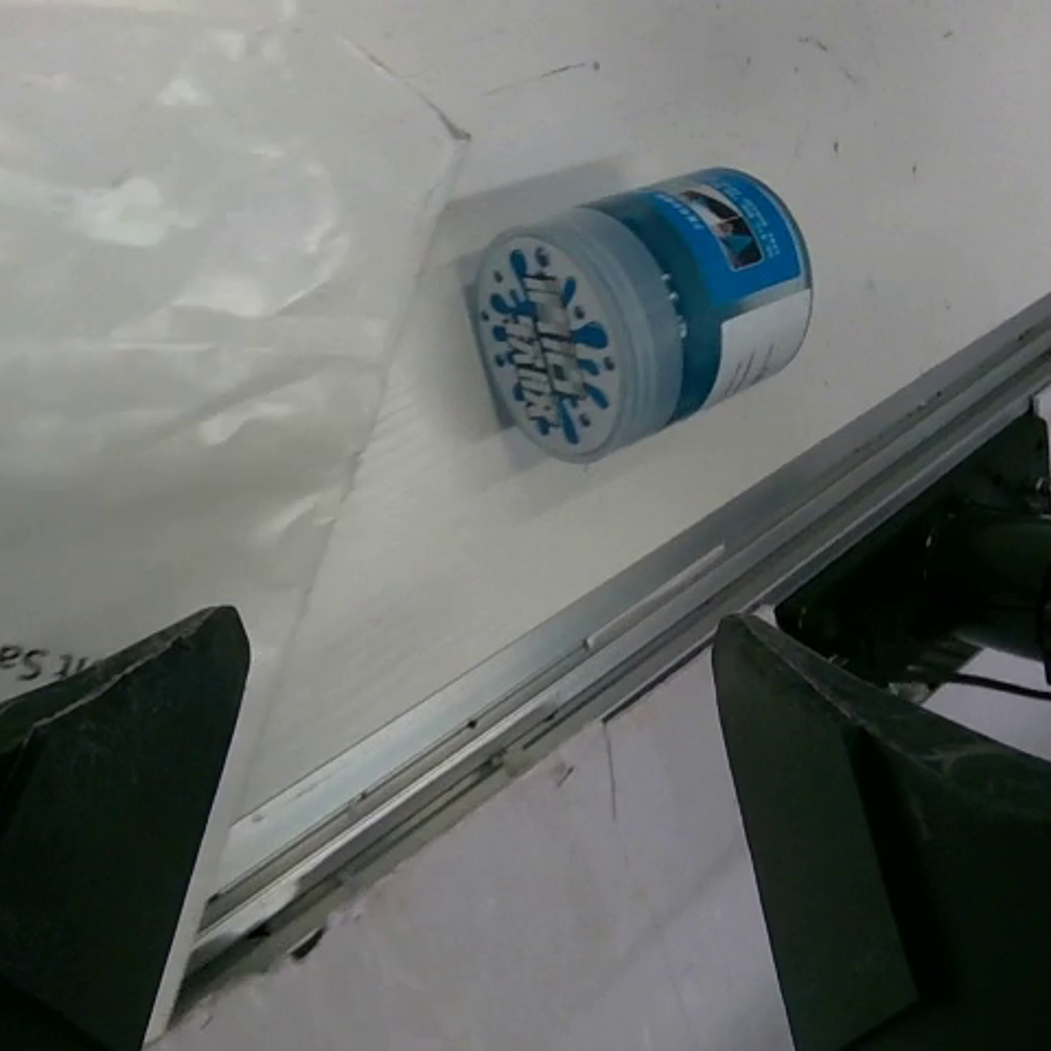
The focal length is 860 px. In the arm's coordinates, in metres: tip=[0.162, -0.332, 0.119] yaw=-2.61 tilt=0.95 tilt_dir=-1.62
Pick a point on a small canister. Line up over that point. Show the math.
Small canister: pixel (644, 307)
Spot straight below the gripper: (266, 559)
Offset right in the image ~ 0.074 m
Offset up in the image ~ 0.063 m
Image right, in the arm's axes = (cos(yaw), sin(yaw)) = (cos(-2.61), sin(-2.61)) = (-0.862, -0.507)
Image up, in the arm's axes = (-sin(yaw), cos(yaw)) = (0.507, -0.862)
Move = offset right * image right + offset up * image up = 0.074 * (-0.862, -0.507) + 0.063 * (0.507, -0.862) = (-0.032, -0.092) m
Target = tip + move = (0.162, -0.332) + (-0.032, -0.092) = (0.130, -0.424) m
Length of the move = sqrt((-0.032)**2 + (-0.092)**2) = 0.097 m
Lined up already (within 0.02 m)? 0.097 >= 0.02, so no
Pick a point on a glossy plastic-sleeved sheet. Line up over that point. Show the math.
Glossy plastic-sleeved sheet: pixel (88, 329)
Spot straight below the gripper: (266, 559)
Offset right in the image ~ -0.041 m
Offset up in the image ~ 0.056 m
Image right, in the arm's axes = (cos(yaw), sin(yaw)) = (cos(-2.61), sin(-2.61)) = (-0.862, -0.507)
Image up, in the arm's axes = (-sin(yaw), cos(yaw)) = (0.507, -0.862)
Move = offset right * image right + offset up * image up = -0.041 * (-0.862, -0.507) + 0.056 * (0.507, -0.862) = (0.064, -0.027) m
Target = tip + move = (0.162, -0.332) + (0.064, -0.027) = (0.226, -0.359) m
Length of the move = sqrt(0.064**2 + (-0.027)**2) = 0.069 m
Lined up already (within 0.02 m)? 0.069 >= 0.02, so no
